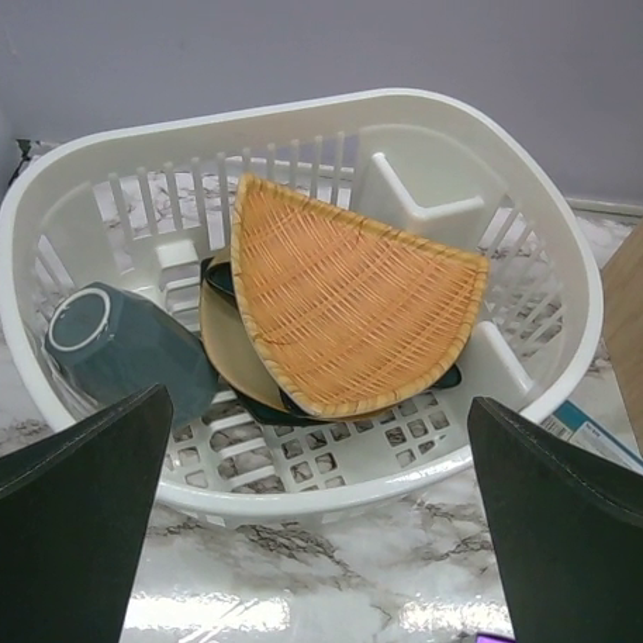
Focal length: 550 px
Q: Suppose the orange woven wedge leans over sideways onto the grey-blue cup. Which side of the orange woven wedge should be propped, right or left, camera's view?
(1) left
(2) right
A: 1
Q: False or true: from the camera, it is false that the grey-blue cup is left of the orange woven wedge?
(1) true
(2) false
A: 2
